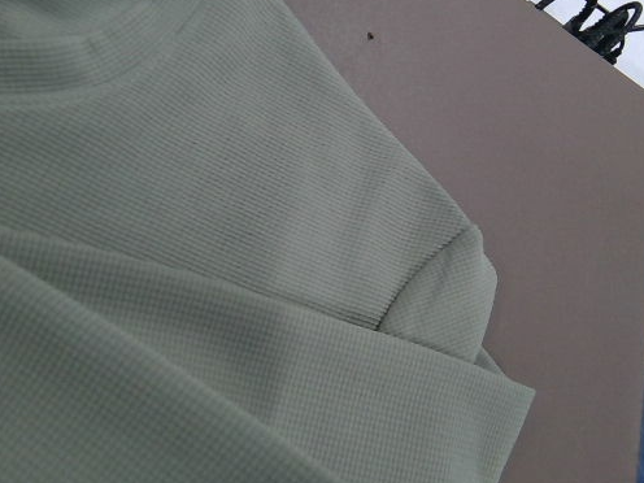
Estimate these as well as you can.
Compute the depth of pixel x=466, y=453 in camera coordinates.
1) 44 cm
2) 24 cm
2
Compute the depth of pixel x=138, y=70 in camera coordinates.
1) 41 cm
2) 22 cm
3) 12 cm
4) 6 cm
2
Compute the depth of pixel x=79, y=418 in camera coordinates.
1) 35 cm
2) 10 cm
3) 15 cm
4) 23 cm
3
Compute the depth of pixel x=505, y=48 in camera coordinates.
1) 99 cm
2) 32 cm
3) 56 cm
2
Compute the depth of pixel x=174, y=240 in camera coordinates.
1) 36 cm
2) 7 cm
3) 12 cm
4) 21 cm
4
Compute the depth of pixel x=146, y=51 in camera coordinates.
1) 22 cm
2) 40 cm
1
Calculate the distance from pixel x=138, y=70 to pixel x=603, y=82.
1) 27 cm
2) 53 cm
3) 14 cm
4) 7 cm
1
what depth is pixel x=603, y=82 at
1) 35 cm
2) 16 cm
1
